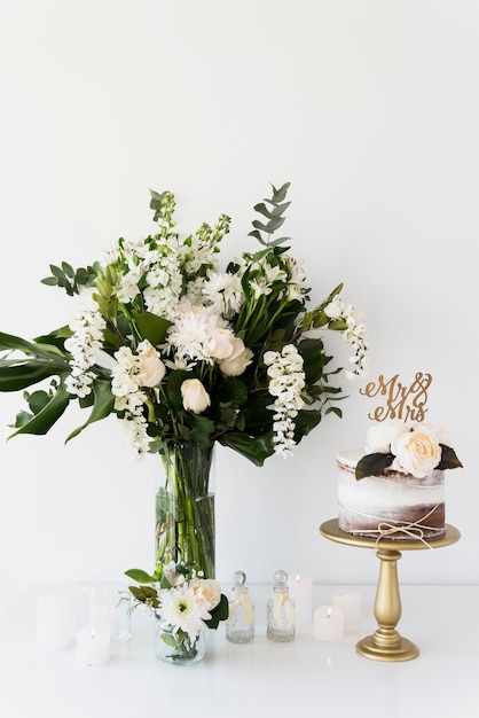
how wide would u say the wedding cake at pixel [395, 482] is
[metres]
0.176 metres
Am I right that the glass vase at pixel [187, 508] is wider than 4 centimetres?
Yes
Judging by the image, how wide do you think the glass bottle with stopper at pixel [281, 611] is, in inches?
1.7 inches
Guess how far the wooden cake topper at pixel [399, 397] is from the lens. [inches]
86.7 inches
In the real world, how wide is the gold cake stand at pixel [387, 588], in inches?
7.2 inches
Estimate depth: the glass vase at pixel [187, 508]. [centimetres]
193.4 centimetres
